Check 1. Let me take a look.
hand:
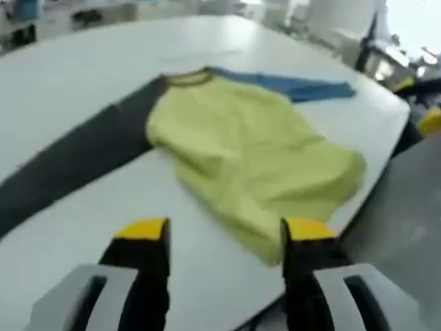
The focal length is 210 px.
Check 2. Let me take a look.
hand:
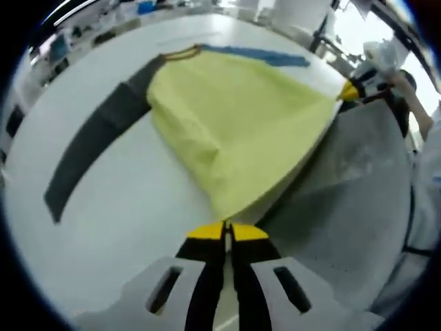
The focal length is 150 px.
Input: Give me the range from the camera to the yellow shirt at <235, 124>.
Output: 22.7 centimetres.
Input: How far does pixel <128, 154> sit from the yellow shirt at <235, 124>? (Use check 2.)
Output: 17.4 centimetres.
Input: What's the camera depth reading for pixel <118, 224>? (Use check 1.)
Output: 22.0 centimetres.
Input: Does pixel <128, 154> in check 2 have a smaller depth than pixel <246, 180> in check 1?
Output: Yes.
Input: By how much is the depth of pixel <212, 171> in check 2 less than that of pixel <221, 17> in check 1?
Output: 86.8 centimetres.
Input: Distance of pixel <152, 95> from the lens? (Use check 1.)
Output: 39.2 centimetres.
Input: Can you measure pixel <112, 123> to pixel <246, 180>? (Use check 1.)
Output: 23.6 centimetres.
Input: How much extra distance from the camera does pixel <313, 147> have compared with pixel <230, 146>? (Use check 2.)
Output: 3.7 centimetres.
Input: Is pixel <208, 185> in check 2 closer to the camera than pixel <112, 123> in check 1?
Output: Yes.
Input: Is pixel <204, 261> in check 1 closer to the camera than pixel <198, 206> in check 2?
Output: No.
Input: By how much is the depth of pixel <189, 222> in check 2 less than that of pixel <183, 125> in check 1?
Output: 17.5 centimetres.
